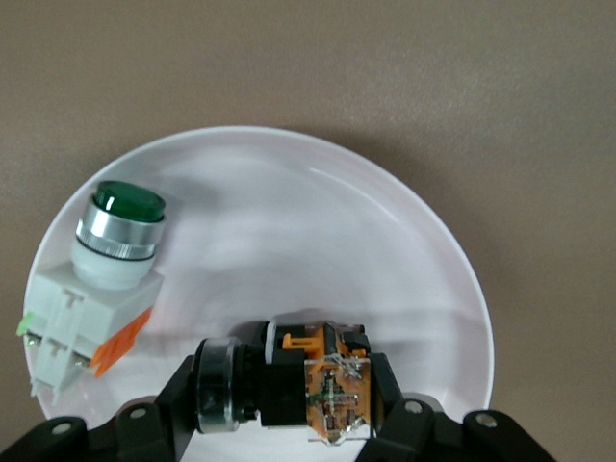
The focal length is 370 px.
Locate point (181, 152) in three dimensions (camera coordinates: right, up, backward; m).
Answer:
(-0.046, 0.029, -0.134)

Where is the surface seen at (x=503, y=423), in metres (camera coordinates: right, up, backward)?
(0.052, -0.052, -0.100)

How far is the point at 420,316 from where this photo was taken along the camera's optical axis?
0.148 meters

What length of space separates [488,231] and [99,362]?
0.151m

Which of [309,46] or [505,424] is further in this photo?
[309,46]

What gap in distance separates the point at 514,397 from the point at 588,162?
101 mm

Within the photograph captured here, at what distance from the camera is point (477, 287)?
0.132m

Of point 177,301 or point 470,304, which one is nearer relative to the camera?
point 470,304

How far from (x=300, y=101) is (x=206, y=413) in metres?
0.116

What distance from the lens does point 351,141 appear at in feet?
0.461

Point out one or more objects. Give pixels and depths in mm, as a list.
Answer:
- orange switch (289, 386): 128 mm
- pink plate (318, 221): 144 mm
- green-capped white component (106, 279): 127 mm

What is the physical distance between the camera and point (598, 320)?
0.485 feet

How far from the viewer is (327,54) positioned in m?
0.134

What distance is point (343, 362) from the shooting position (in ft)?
0.426

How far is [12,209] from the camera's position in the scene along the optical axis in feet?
0.517

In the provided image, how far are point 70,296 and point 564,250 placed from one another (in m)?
0.180

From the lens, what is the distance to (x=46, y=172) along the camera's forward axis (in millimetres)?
153

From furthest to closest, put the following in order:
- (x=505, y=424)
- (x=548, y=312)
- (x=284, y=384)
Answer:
(x=548, y=312) > (x=284, y=384) > (x=505, y=424)
